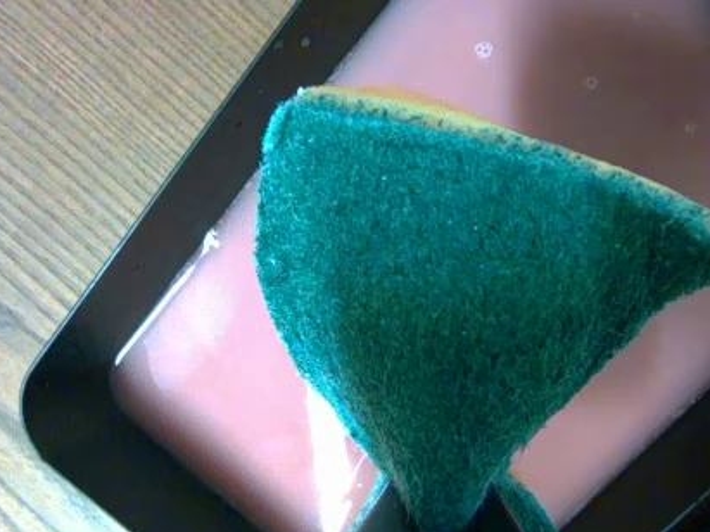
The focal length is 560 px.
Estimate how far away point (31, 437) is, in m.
0.187
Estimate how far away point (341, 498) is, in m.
0.225
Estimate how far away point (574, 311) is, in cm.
7.5
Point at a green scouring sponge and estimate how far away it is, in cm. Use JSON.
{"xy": [472, 256], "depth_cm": 7.4}
